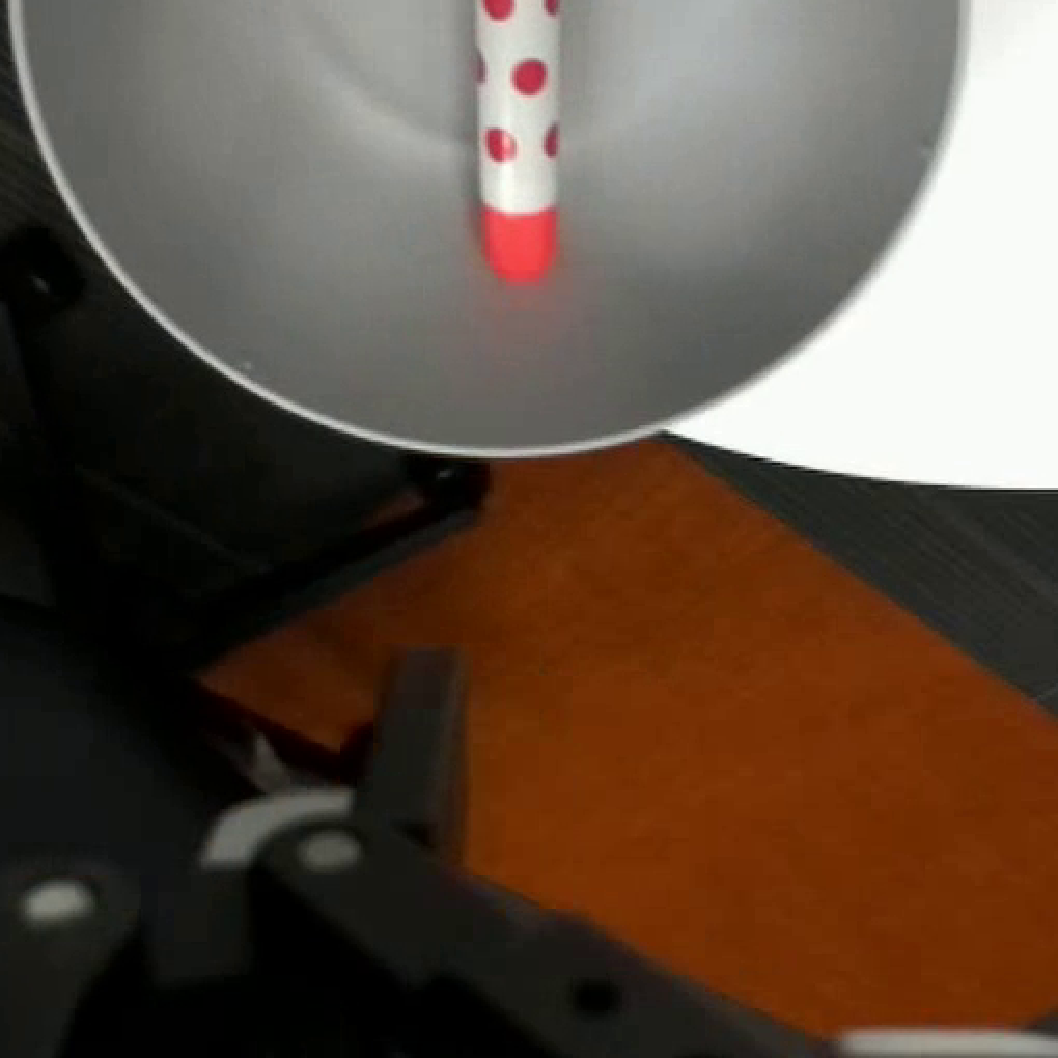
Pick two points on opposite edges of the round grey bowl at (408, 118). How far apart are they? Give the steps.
Real span: about 17.0 cm
Endpoints: (32, 118), (947, 118)
Span in the image = 947 - 32 = 915 px
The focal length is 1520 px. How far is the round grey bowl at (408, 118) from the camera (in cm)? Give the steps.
Distance = focal length * real span / span in the image = 1520 * 17.0 / 915 = 28.2 cm
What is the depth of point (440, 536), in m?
1.308
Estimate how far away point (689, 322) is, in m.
0.337
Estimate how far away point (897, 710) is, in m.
1.555
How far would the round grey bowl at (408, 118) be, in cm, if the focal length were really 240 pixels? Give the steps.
Distance = focal length * real span / span in the image = 240 * 17.0 / 915 = 4.5 cm
